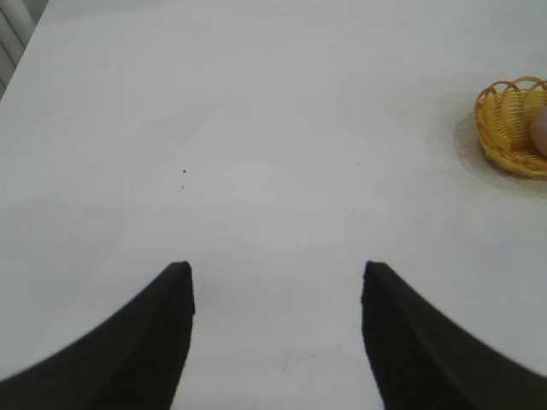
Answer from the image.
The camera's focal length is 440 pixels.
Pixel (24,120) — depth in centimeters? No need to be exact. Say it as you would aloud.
forty-one centimetres
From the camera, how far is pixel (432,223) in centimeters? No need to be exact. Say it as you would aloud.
thirty-seven centimetres
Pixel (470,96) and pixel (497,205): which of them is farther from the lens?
pixel (470,96)
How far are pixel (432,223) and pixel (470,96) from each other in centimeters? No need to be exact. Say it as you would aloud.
seventeen centimetres
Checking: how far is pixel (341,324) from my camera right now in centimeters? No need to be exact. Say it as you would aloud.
thirty-two centimetres
